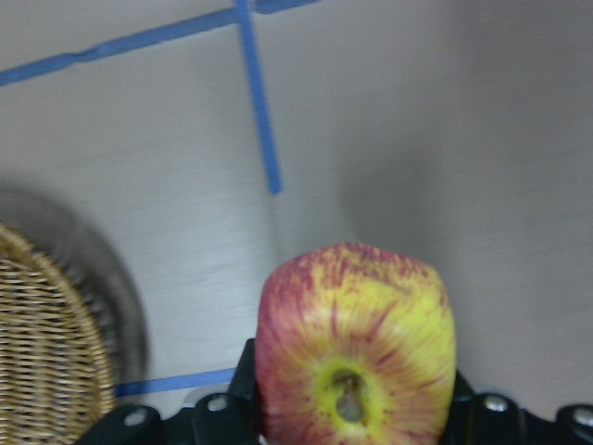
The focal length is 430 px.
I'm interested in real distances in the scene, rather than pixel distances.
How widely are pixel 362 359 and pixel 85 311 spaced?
213 millimetres

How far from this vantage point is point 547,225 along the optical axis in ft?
0.892

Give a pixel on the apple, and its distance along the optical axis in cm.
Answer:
(357, 347), 11.9 cm

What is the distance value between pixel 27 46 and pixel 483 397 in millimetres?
339

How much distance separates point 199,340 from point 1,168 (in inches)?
7.36

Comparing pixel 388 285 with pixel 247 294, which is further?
pixel 247 294

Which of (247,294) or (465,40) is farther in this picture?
(247,294)

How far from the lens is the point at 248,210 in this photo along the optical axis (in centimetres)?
29.2

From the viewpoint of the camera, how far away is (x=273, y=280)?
0.459ft

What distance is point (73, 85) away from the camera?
0.293 m

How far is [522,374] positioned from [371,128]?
190 millimetres

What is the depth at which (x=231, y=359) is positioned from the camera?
0.308m

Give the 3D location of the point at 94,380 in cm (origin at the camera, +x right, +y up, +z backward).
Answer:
(-15.1, -11.5, -31.2)

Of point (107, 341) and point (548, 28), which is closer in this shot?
point (548, 28)

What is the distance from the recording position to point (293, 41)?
0.898 feet

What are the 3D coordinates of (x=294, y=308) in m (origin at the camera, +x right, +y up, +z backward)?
(-0.003, -0.025, -0.125)

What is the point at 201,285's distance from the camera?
303 millimetres

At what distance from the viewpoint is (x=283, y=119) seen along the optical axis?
11.07 inches
